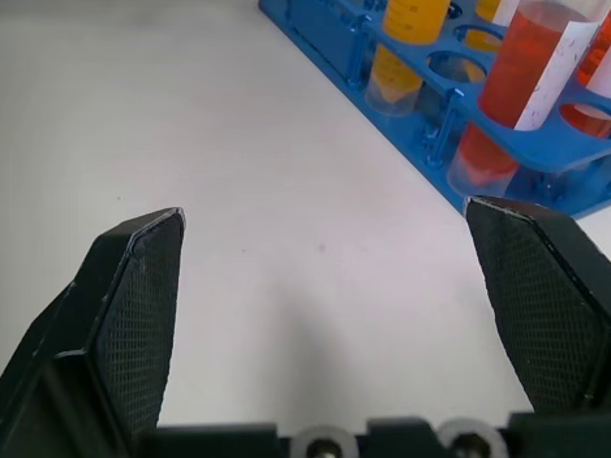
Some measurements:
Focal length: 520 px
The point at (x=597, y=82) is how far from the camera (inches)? 9.3 inches.
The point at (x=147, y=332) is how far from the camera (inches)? 3.1 inches.
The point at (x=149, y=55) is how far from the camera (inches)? 11.3 inches.
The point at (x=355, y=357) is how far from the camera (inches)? 7.1 inches.
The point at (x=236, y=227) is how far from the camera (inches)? 8.3 inches.
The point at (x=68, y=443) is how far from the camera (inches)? 2.5 inches.
